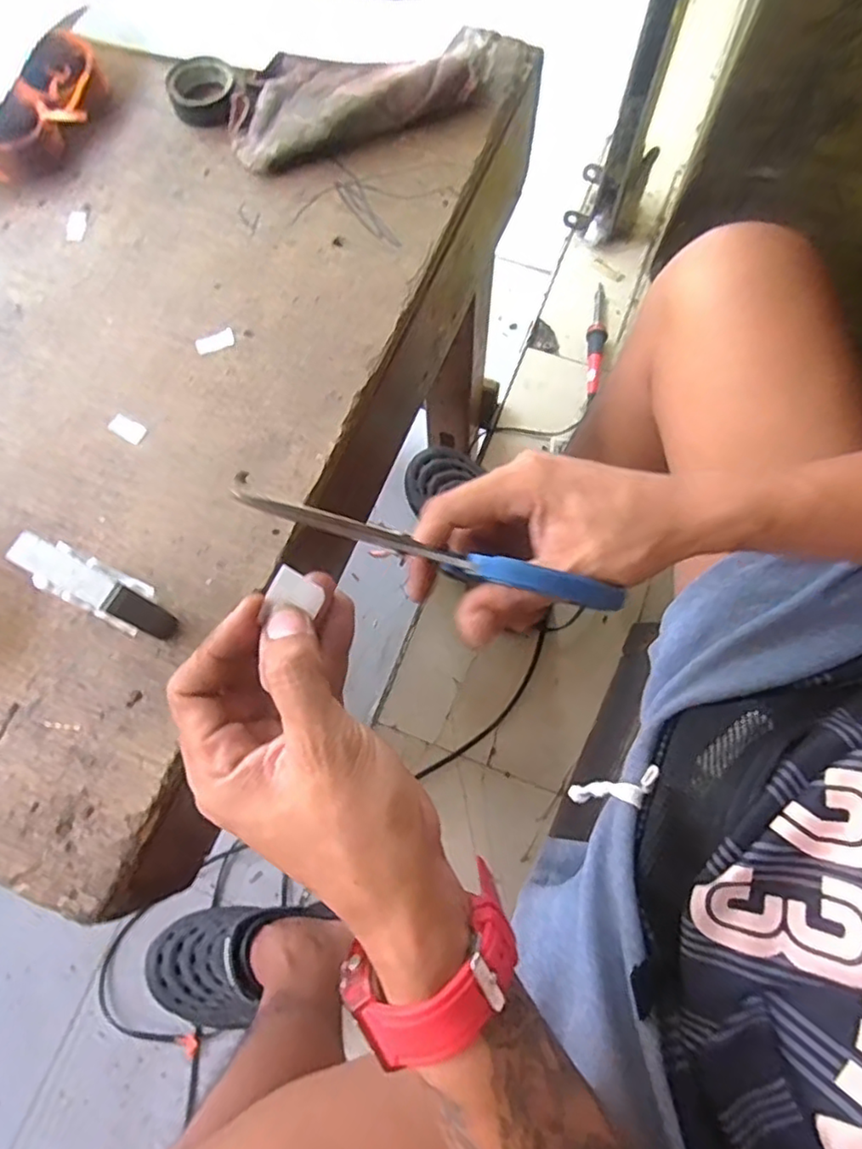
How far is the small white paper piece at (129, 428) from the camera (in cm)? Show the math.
Edges: (112, 419), (143, 439)
Actual span ≈ 2.2 cm
Span in pixels = √((143 − 112)² + (439 − 419)²) = 37 px
Focal length ≈ 620 px
Depth = focal length × actual span ÷ span in pixels = 620 × 2.2 ÷ 37 = 36.9 cm
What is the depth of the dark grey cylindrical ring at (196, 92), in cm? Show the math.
Edges: (202, 56), (202, 128)
Actual span ≈ 4.9 cm
Span in pixels = 128 − 56 = 72 px
Depth = focal length × actual span ÷ span in pixels = 620 × 4.9 ÷ 72 = 42.2 cm
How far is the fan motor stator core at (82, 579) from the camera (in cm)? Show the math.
Edges: (10, 547), (178, 629)
Actual span ≈ 9.0 cm
Span in pixels = √((178 − 10)² + (629 − 547)²) = 187 px
Depth = focal length × actual span ÷ span in pixels = 620 × 9.0 ÷ 187 = 29.8 cm
